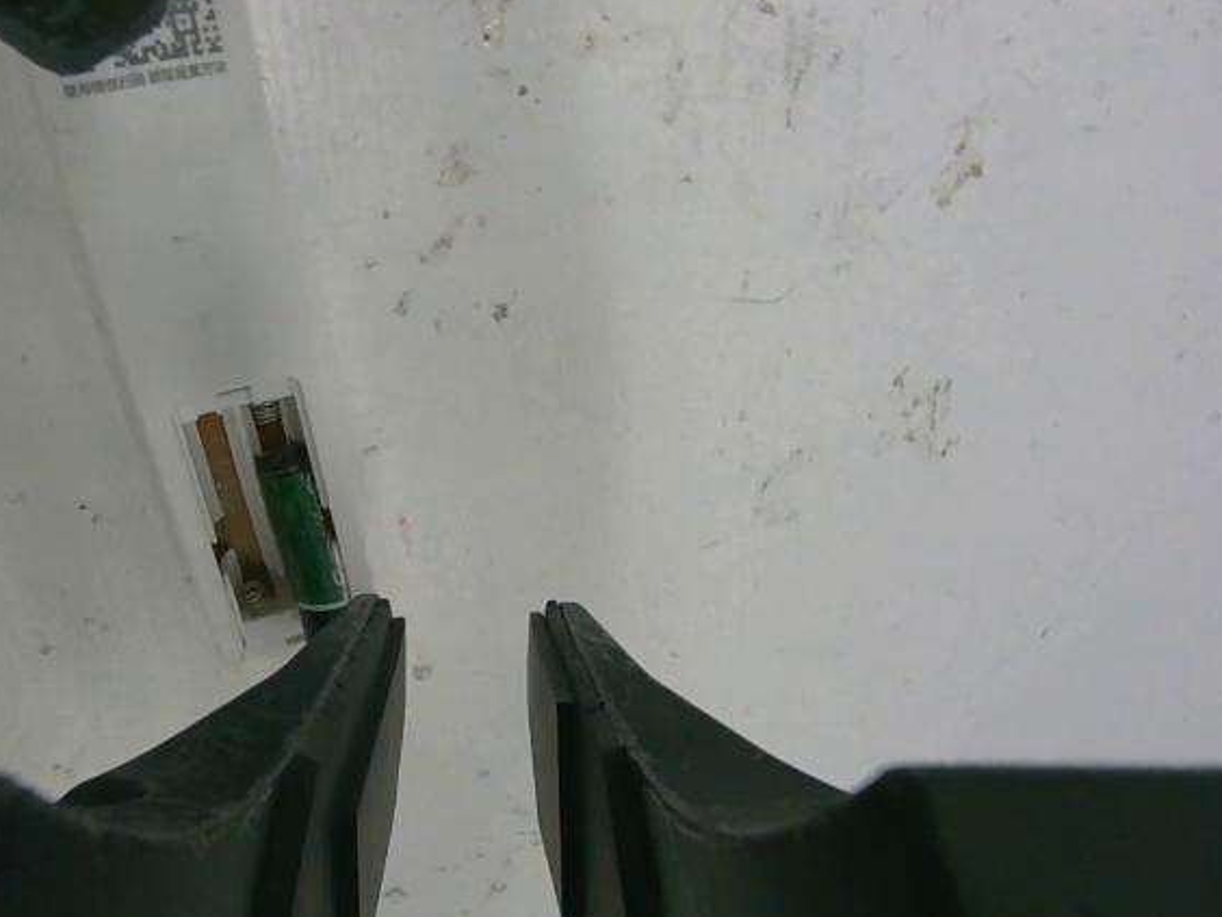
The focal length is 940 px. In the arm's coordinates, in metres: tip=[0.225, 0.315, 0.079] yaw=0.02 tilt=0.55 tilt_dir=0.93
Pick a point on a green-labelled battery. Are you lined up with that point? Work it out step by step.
Green-labelled battery: at (289, 486)
Going straight down, the gripper lands at: (355, 448)
Error right in the image ~ -0.018 m
Error up in the image ~ 0.003 m
Image right, in the arm's axes = (cos(yaw), sin(yaw)) = (cos(0.02), sin(0.02)) = (1.000, 0.020)
Image up, in the arm's axes = (-sin(yaw), cos(yaw)) = (-0.020, 1.000)
Move = error right * image right + error up * image up = -0.018 * (1.000, 0.020) + 0.003 * (-0.020, 1.000) = (-0.018, 0.003) m
Target = tip + move = (0.225, 0.315) + (-0.018, 0.003) = (0.207, 0.318) m
Length of the move = sqrt((-0.018)**2 + 0.003**2) = 0.018 m
Lined up (within 0.02 m)? 0.018 < 0.02, so yes
